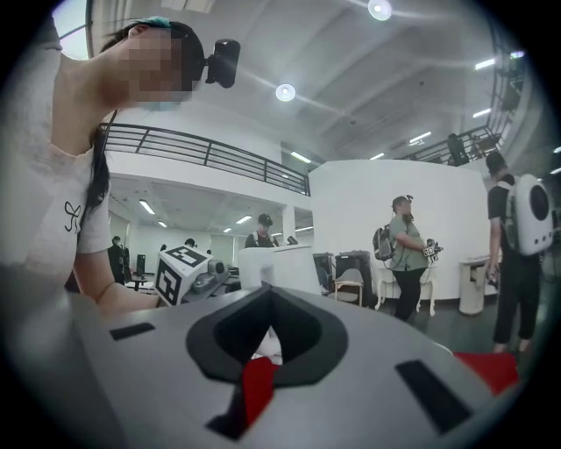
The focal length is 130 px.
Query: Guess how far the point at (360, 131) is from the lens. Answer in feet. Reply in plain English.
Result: Roughly 12.3ft from the viewpoint.
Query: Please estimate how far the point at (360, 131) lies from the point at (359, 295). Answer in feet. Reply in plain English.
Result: About 16.6ft.
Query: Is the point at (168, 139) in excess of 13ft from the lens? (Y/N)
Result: N
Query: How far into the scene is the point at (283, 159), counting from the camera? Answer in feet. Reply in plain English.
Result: It's roughly 12.6ft from the lens.
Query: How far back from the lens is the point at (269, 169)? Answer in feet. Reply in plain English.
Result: The point at (269, 169) sits about 10.8ft away.
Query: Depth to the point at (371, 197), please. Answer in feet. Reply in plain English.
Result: I'd say 7.3ft.
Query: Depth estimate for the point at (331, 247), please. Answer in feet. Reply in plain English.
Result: Maybe 9.4ft.
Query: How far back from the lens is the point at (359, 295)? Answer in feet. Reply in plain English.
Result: It's 4.9ft away.
